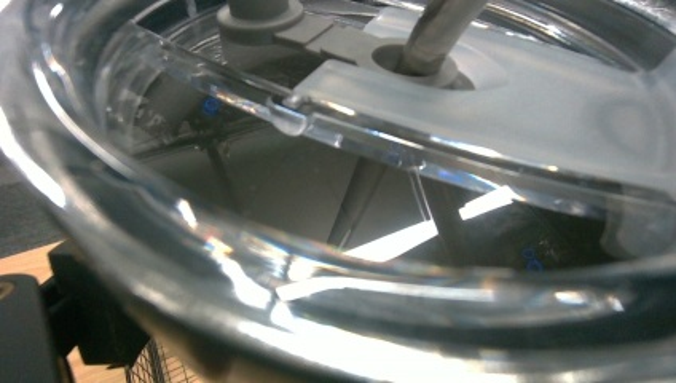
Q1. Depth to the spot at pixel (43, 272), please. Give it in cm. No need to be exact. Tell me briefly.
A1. The range from the camera to the spot at pixel (43, 272) is 38 cm.

